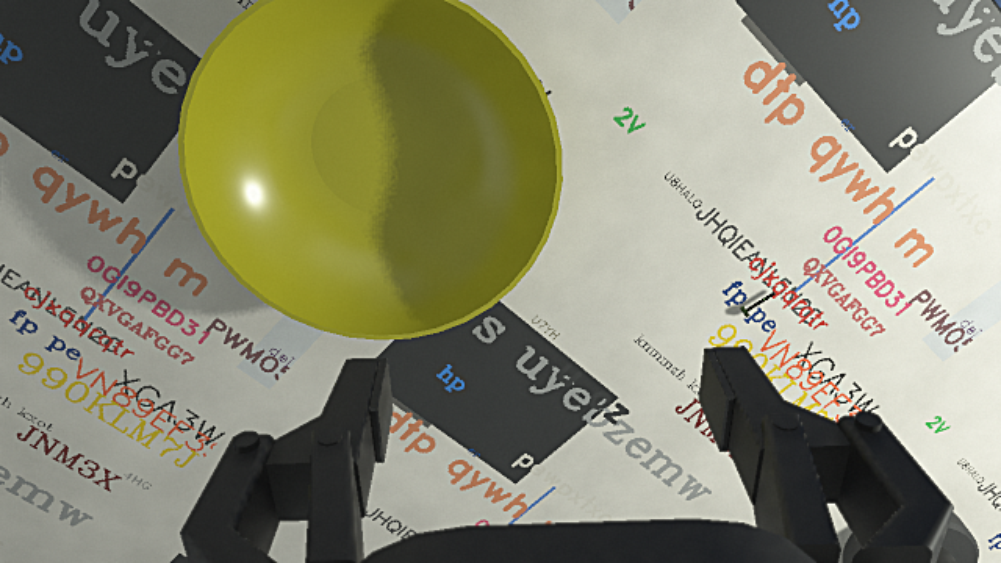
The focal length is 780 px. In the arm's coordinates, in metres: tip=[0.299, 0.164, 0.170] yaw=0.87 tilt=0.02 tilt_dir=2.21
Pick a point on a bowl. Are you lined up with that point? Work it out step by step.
Bowl: at (371, 161)
Going straight down, the gripper lands at: (509, 100)
Offset right in the picture ≈ -0.076 m
Offset up in the picture ≈ -0.037 m
Picture right, in the arm's axes = (cos(yaw), sin(yaw)) = (cos(0.87), sin(0.87)) = (0.645, 0.764)
Picture up, in the arm's axes = (-sin(yaw), cos(yaw)) = (-0.764, 0.645)
Move = offset right × picture right + offset up × picture up = -0.076 × (0.645, 0.764) + (-0.037) × (-0.764, 0.645) = (-0.021, -0.082) m
Target = tip + move = (0.299, 0.164) + (-0.021, -0.082) = (0.278, 0.082) m
Distance to move = √((-0.021)² + (-0.082)²) = 0.085 m
Lined up (within 0.02 m)? 0.085 ≥ 0.02, so no
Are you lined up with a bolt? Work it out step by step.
Bolt: at (754, 305)
Going straight down, the gripper lands at: (509, 100)
Offset right in the picture ≈ 0.148 m
Offset up in the picture ≈ -0.135 m
Picture right, in the arm's axes = (cos(yaw), sin(yaw)) = (cos(0.87), sin(0.87)) = (0.645, 0.764)
Picture up, in the arm's axes = (-sin(yaw), cos(yaw)) = (-0.764, 0.645)
Move = offset right × picture right + offset up × picture up = 0.148 × (0.645, 0.764) + (-0.135) × (-0.764, 0.645) = (0.199, 0.026) m
Target = tip + move = (0.299, 0.164) + (0.199, 0.026) = (0.498, 0.190) m
Distance to move = √(0.199² + 0.026²) = 0.201 m
Lined up (within 0.02 m)? 0.201 ≥ 0.02, so no
